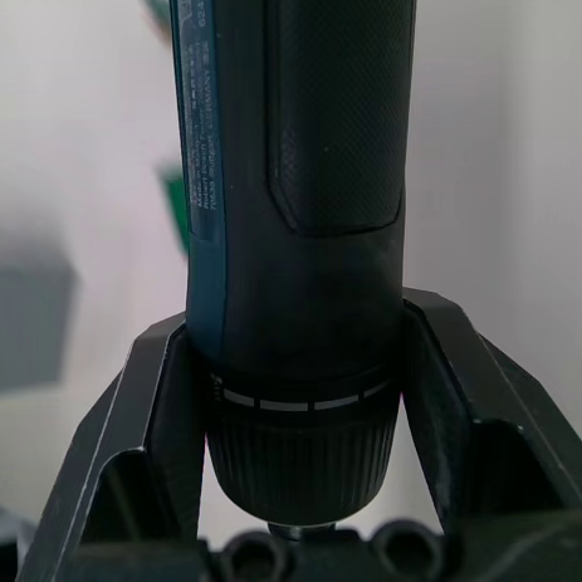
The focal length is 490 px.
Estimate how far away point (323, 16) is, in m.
0.060
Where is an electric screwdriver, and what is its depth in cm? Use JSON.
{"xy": [292, 67], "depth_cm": 6.2}
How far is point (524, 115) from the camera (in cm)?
17.0
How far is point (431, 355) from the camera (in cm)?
7.1
